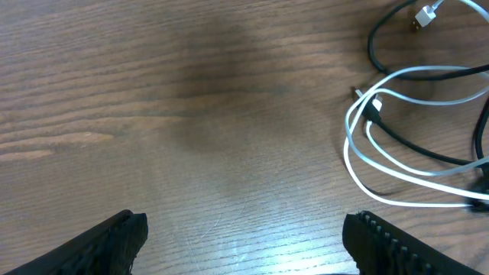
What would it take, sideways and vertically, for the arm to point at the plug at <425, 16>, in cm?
17.8 right and 7.3 up
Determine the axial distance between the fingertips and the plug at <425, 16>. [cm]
20.1
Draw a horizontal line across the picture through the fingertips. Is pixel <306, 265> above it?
no
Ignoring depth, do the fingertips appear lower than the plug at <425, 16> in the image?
yes
